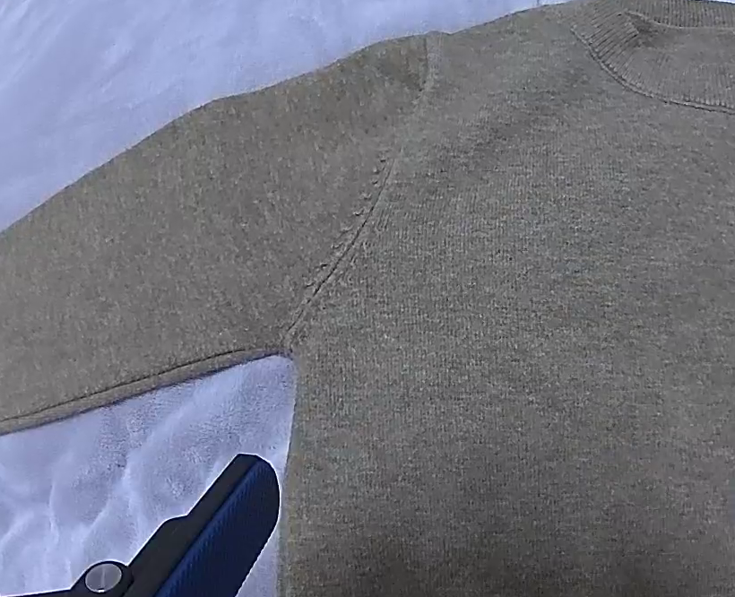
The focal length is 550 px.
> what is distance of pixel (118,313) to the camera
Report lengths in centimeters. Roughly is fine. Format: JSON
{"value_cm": 27}
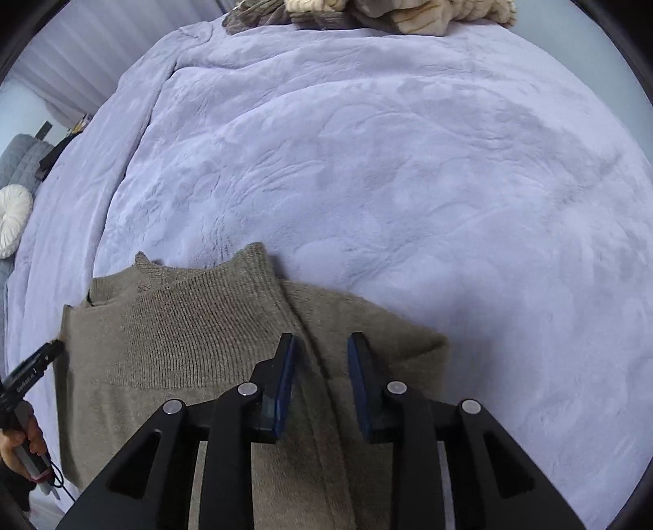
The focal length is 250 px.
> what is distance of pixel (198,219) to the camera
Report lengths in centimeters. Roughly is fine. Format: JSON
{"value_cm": 17}
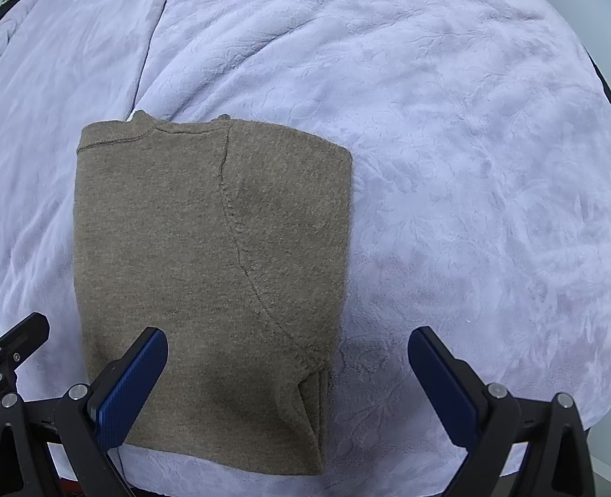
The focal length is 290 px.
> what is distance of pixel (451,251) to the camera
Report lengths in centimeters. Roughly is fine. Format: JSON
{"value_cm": 21}
